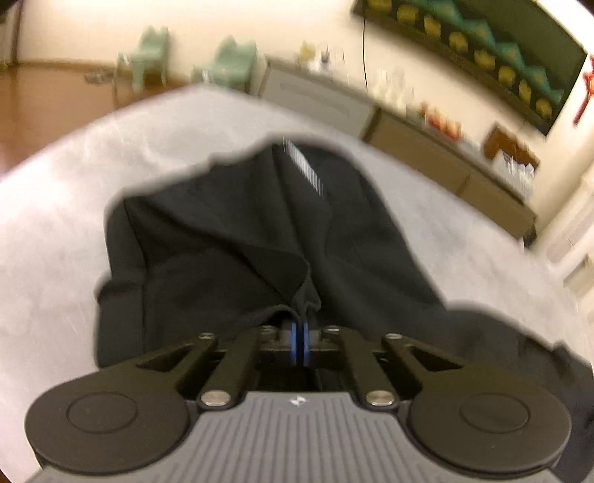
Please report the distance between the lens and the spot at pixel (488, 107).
1.20 meters.

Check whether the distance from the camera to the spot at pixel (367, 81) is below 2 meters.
Yep.

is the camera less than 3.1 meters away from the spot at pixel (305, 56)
Yep.

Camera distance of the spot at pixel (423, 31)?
1.02 meters.

